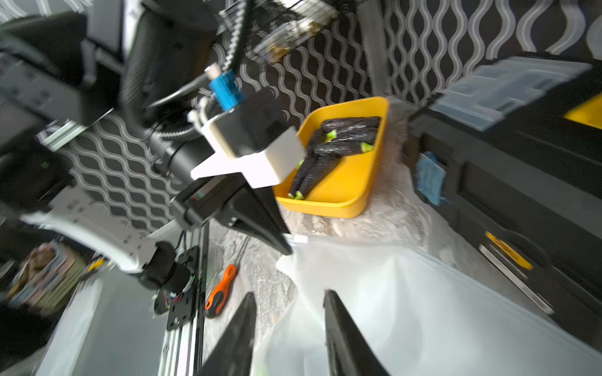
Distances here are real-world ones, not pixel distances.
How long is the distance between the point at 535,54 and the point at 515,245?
243 mm

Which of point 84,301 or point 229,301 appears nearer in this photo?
point 229,301

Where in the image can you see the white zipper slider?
(298, 240)

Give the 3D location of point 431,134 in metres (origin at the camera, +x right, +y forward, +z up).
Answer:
(0.193, 0.290, 0.063)

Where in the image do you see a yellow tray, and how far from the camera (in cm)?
[355,199], 41.1 cm

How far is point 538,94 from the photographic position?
241 millimetres

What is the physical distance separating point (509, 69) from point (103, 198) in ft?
3.18

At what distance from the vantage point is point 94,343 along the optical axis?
21.92 inches

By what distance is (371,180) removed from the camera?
45.2 cm

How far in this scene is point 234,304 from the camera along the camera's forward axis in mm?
452

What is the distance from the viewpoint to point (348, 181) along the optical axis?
0.52 metres

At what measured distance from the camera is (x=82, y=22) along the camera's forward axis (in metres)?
0.18

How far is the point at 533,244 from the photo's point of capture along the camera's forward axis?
0.706ft

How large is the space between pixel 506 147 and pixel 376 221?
0.24 metres

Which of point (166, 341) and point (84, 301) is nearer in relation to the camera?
point (166, 341)

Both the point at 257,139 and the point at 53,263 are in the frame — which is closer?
the point at 257,139

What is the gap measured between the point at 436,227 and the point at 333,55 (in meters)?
0.54

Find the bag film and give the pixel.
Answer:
(407,302)

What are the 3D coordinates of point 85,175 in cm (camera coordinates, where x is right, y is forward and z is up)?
(-59.2, 60.4, 2.3)

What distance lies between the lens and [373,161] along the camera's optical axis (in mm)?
449
